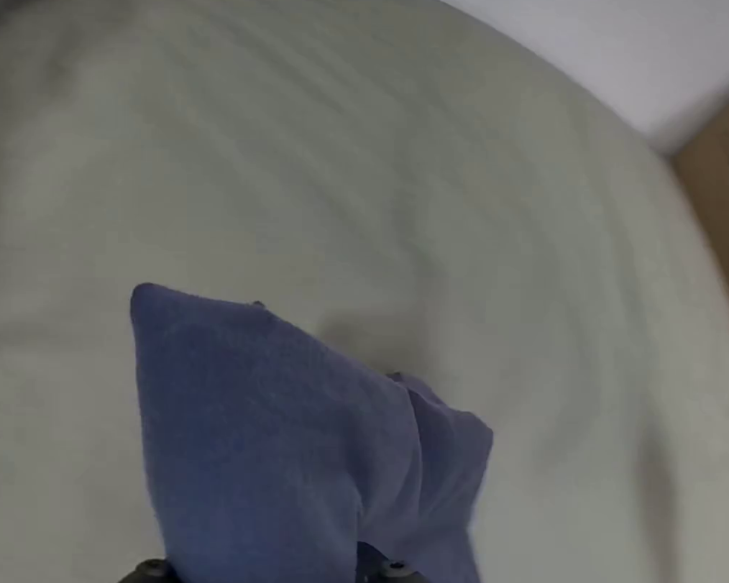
What's the camera-distance offset of the spot at <175, 32> beyond the spot at <69, 177>?
A) 13.9 cm B) 22.3 cm C) 8.7 cm D) 35.5 cm

A)

Under 8 cm from the camera, the spot at <131, 445>?
A) No B) Yes

A)

Find the distance between the spot at <461, 42> and the camera.
A) 110.7 cm B) 41.0 cm C) 67.4 cm

C)

What depth would a depth sensor at the camera report for the spot at <319, 313>?
A) 48.7 cm B) 26.2 cm

B)

Is the spot at <414, 160> less than 21 cm from the camera?
A) No B) Yes

A)

Is the spot at <462, 409> in excess of 51 cm from the lens?
A) Yes B) No

B)

